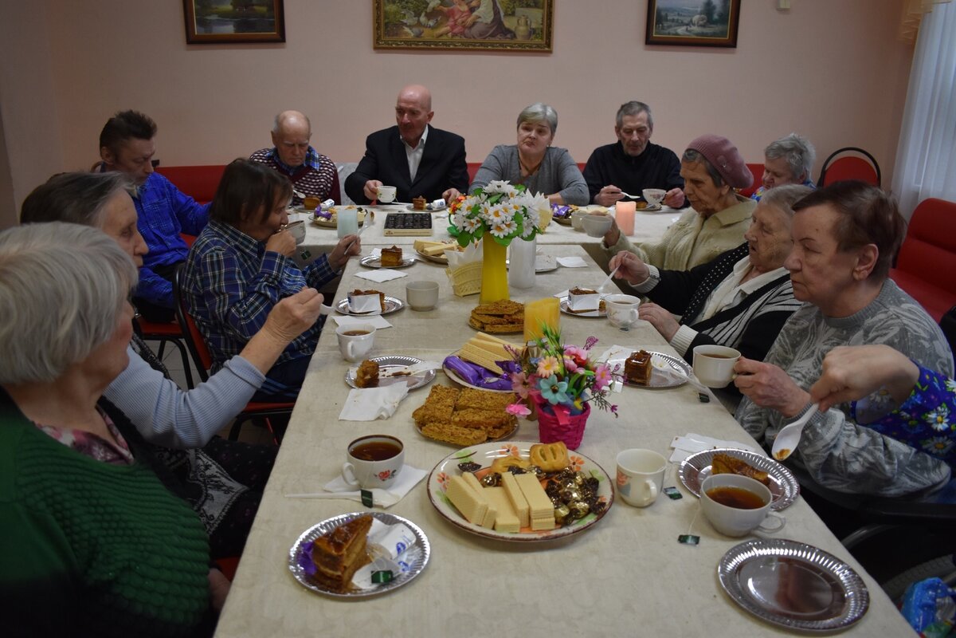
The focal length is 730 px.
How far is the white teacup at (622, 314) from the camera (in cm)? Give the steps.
Opposite edges: (622, 293), (622, 330)
Real span ≈ 11.1 cm
Apparent span = 330 - 293 = 37 px
Distance from the camera = focal length · real span / apparent span = 730 · 11.1 / 37 = 219.0 cm
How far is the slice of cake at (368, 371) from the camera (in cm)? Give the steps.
Opposite edges: (367, 359), (367, 388)
Real span ≈ 6.9 cm
Apparent span = 388 - 359 = 29 px
Distance from the camera = focal length · real span / apparent span = 730 · 6.9 / 29 = 173.7 cm
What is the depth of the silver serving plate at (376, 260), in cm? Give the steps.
Opposite edges: (359, 261), (416, 261)
Real span ≈ 23.2 cm
Apparent span = 416 - 359 = 57 px
Distance from the camera = focal length · real span / apparent span = 730 · 23.2 / 57 = 297.1 cm
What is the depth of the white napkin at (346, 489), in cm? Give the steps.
Opposite edges: (286, 496), (424, 476)
Real span ≈ 25.0 cm
Apparent span = √((424 - 286)² + (496 - 476)²) = 139 px
Distance from the camera = focal length · real span / apparent span = 730 · 25.0 / 139 = 131.3 cm
